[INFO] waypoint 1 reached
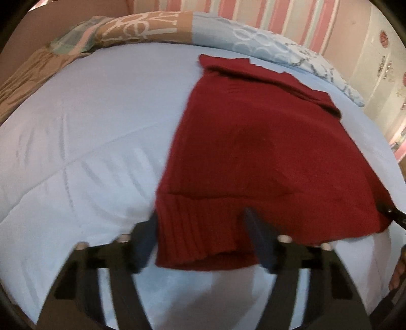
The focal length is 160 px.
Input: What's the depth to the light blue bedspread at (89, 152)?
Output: The distance from the camera to the light blue bedspread at (89, 152) is 146 mm.
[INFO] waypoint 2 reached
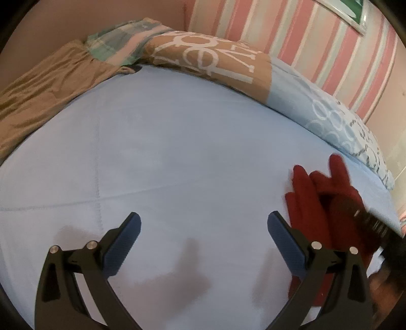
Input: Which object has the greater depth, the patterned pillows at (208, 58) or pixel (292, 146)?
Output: Ranking the patterned pillows at (208, 58) and pixel (292, 146) by depth, the farther comes out as the patterned pillows at (208, 58).
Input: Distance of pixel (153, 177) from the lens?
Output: Relative to the camera, pixel (153, 177) sits at a depth of 232 mm.
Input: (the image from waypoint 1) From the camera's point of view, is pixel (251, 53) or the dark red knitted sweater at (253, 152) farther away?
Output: Measured from the camera, the farther of the dark red knitted sweater at (253, 152) and pixel (251, 53) is pixel (251, 53).
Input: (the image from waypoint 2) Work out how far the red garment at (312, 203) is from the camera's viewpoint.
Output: The red garment at (312, 203) is at a depth of 235 mm.
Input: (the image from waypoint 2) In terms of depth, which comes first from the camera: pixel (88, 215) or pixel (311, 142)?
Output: Measured from the camera, the closer of pixel (88, 215) and pixel (311, 142) is pixel (88, 215).
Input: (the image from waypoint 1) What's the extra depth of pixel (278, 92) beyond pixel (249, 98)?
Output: The extra depth of pixel (278, 92) over pixel (249, 98) is 62 mm.
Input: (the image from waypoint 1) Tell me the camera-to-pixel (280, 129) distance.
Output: The estimated depth of pixel (280, 129) from the camera is 192 mm.
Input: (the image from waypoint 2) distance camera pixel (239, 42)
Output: Seen from the camera, pixel (239, 42) lies at a depth of 963 mm.
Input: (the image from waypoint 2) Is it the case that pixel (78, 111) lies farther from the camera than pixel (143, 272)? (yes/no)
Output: yes
